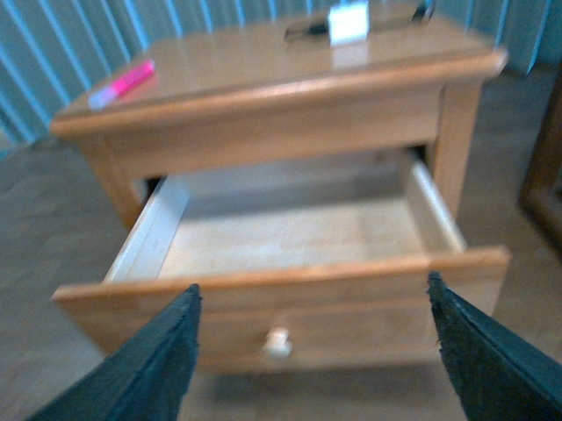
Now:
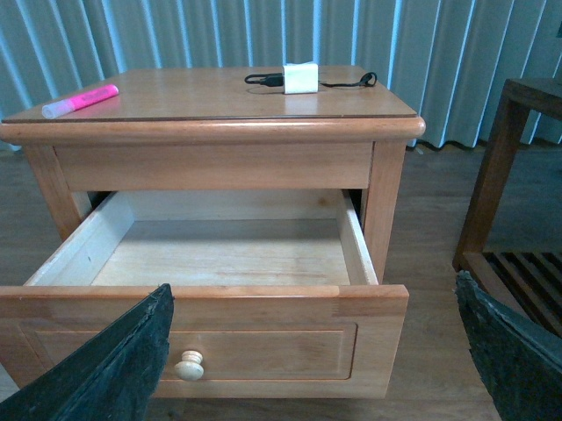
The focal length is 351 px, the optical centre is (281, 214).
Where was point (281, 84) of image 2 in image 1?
[325, 35]
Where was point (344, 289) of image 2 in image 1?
[433, 260]
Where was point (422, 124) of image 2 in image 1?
[500, 61]
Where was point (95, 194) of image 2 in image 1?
[150, 178]
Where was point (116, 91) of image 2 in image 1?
[153, 69]
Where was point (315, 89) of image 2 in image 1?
[364, 36]
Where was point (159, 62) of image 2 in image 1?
[179, 27]
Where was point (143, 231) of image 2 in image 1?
[199, 208]
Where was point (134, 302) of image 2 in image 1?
[216, 290]
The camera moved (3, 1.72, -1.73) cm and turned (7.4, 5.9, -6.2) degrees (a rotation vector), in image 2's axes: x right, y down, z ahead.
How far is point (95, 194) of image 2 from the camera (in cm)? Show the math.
Match in image 1: (150, 178)
Lens distortion: small
With the camera's turn undone = (150, 178) rotated by (-7.4, -5.9, 6.2) degrees = (111, 206)
Parallax in x = 111 - 95 = 16 px
Pixels from centre = 111 - 281 = -170 px
Depth = (focal length * move right - pixels from centre * move ahead) / parallax = (351 * 3 - (-170) * (-1.73)) / 16 = (1053 - 294.1) / 16 = 758.9 / 16 = 47.4 cm
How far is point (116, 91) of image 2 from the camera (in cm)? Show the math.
Match in image 1: (153, 69)
Lens distortion: small
With the camera's turn undone = (153, 69) rotated by (-7.4, -5.9, 6.2) degrees = (132, 100)
Parallax in x = 132 - 116 = 16 px
Pixels from centre = 132 - 281 = -149 px
Depth = (focal length * move right - pixels from centre * move ahead) / parallax = (351 * 3 - (-149) * (-1.73)) / 16 = (1053 - 257.77) / 16 = 795.23 / 16 = 49.7 cm
